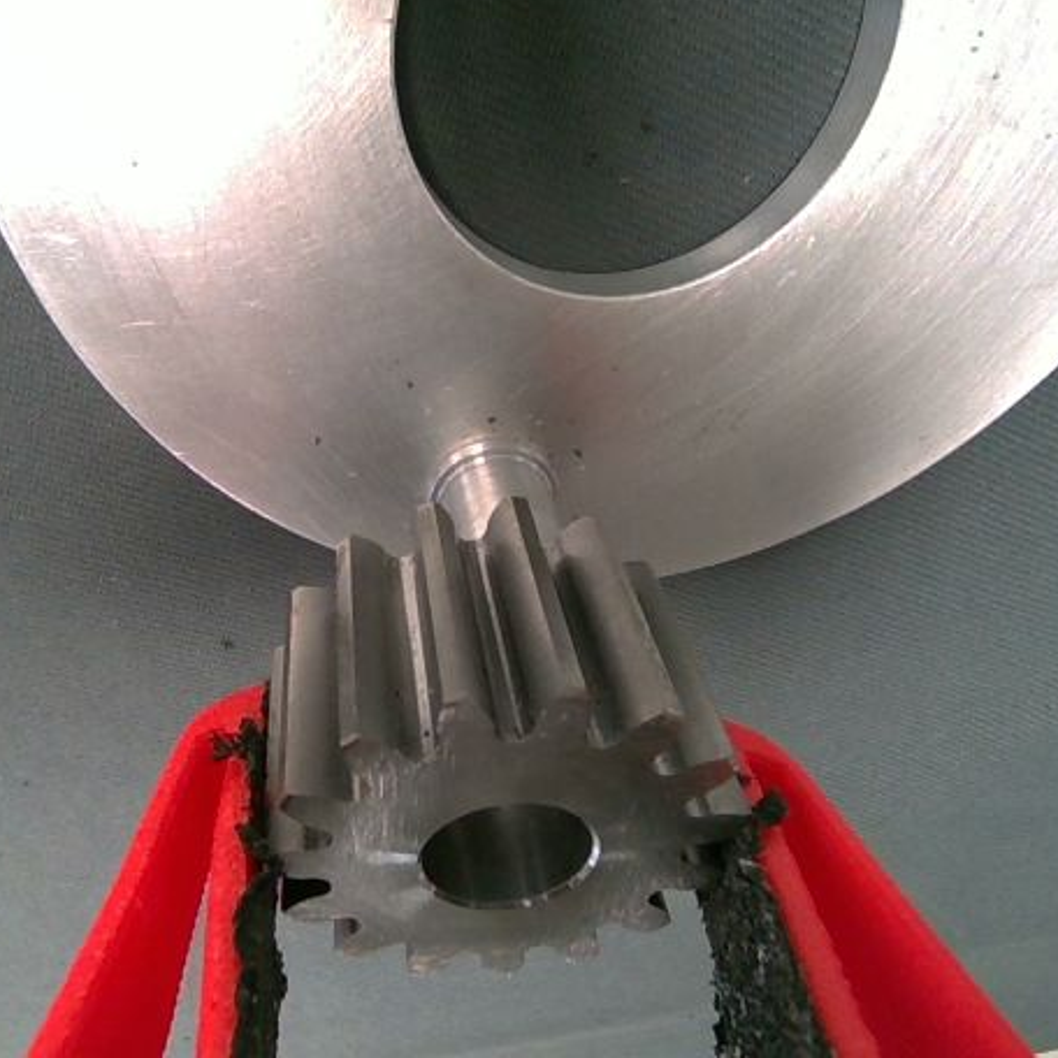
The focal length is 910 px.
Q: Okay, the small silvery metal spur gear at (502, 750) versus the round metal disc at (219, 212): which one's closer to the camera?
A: The small silvery metal spur gear.
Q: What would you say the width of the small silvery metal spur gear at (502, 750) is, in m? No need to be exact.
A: 0.04 m.
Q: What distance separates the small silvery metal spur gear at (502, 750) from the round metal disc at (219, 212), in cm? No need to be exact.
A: 6 cm.
